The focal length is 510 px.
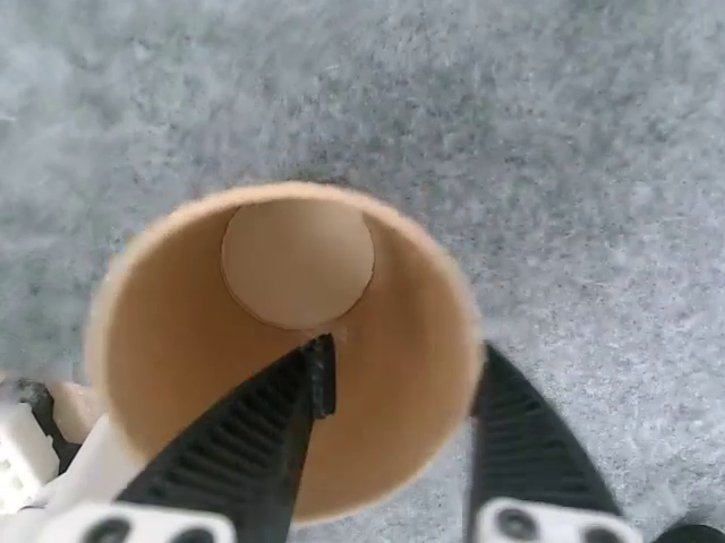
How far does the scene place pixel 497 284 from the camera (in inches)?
7.64

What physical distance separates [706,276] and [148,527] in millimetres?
216

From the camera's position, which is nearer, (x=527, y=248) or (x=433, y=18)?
(x=433, y=18)

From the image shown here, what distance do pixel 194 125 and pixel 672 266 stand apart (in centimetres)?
18.5

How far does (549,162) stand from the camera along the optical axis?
18.2cm

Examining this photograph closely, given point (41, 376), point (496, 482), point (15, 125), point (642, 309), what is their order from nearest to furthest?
point (496, 482) → point (15, 125) → point (41, 376) → point (642, 309)

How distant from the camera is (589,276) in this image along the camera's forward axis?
0.199 meters

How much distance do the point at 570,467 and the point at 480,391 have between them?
0.024m

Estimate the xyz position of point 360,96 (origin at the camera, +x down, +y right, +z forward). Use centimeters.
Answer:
(-5.7, -0.4, 16.7)

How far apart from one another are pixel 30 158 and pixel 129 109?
0.035m

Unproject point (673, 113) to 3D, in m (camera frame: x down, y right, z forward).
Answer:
(-0.057, 0.107, 0.183)

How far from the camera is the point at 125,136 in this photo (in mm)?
162

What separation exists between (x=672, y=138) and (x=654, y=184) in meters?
0.017

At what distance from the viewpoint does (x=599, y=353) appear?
210mm

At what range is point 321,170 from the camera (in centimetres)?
17.2

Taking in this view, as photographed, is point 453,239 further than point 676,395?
No

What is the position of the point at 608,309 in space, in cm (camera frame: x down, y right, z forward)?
(1.5, 9.4, 20.4)

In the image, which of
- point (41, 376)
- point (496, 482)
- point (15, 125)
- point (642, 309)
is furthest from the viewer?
point (642, 309)

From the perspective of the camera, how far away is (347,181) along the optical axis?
17.5cm

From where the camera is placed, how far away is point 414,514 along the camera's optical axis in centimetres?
22.3

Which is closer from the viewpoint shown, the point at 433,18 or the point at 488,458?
the point at 488,458

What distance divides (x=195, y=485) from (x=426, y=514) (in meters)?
0.166

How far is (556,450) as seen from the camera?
91 mm
